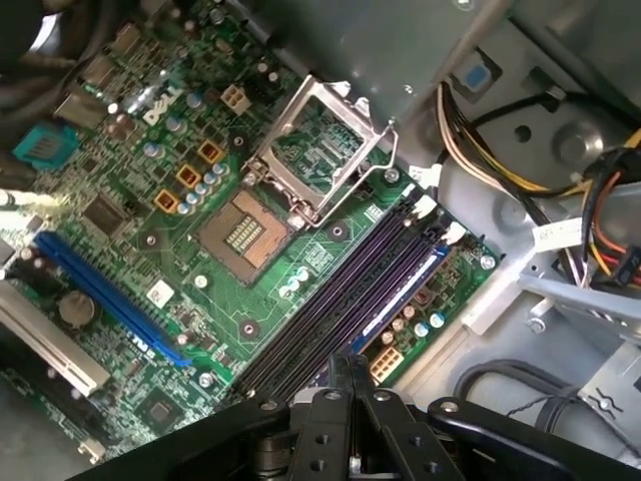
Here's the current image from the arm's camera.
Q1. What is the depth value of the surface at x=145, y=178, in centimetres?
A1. Close to 22.2 centimeters.

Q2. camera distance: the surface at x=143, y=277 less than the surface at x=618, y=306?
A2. no

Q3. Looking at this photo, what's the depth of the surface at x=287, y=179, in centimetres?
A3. 21.4 centimeters, roughly.

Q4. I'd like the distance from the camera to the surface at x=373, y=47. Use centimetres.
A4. Estimated at 14.7 centimeters.

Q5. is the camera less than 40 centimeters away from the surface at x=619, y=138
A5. yes

